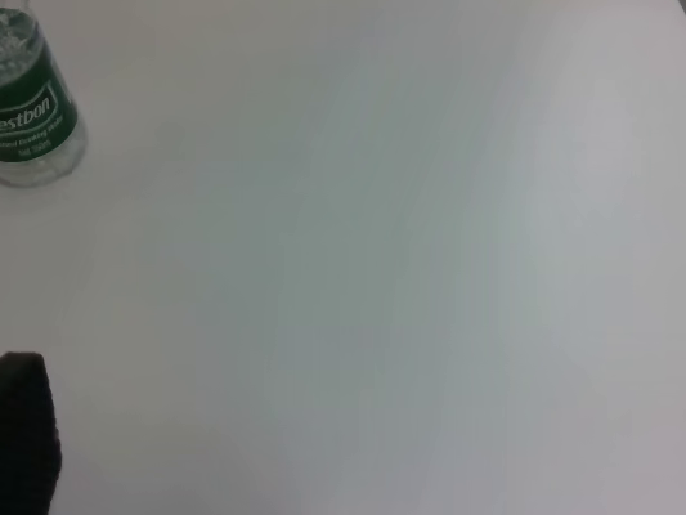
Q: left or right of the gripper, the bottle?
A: Left
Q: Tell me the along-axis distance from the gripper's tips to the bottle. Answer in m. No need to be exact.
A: Around 0.19 meters
